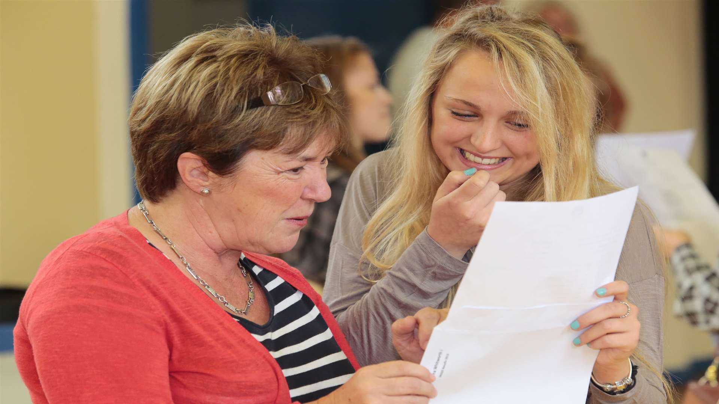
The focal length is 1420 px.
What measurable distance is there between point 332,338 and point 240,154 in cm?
64

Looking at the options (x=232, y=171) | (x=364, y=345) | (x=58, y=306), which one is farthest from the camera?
(x=364, y=345)

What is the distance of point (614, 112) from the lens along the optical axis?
824 centimetres

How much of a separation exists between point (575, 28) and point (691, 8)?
3.57 feet

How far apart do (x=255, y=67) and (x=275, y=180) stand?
0.64 feet

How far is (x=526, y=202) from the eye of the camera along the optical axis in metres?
1.96

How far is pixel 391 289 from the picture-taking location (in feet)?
9.36

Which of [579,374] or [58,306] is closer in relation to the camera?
[58,306]

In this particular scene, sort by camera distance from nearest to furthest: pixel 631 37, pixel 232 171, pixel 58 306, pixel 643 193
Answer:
pixel 58 306, pixel 232 171, pixel 643 193, pixel 631 37

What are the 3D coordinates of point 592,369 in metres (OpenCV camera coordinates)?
(0.41, 0.29, 2.49)

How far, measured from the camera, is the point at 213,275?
8.46 feet

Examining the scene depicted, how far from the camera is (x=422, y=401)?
7.28 feet

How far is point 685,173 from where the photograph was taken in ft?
17.7

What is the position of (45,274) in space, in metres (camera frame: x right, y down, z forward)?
(-0.47, 0.11, 2.12)

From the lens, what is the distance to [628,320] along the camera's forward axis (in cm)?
232

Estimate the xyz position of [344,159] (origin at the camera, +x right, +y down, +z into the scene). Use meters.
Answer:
(-0.05, -0.16, 5.23)

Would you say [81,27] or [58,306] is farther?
[81,27]

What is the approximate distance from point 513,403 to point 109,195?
3.86 meters

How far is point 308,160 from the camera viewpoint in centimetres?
249

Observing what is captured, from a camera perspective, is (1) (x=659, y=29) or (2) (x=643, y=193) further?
(1) (x=659, y=29)

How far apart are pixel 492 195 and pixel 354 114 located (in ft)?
10.3

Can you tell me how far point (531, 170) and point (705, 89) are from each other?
19.3ft

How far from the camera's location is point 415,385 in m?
2.16
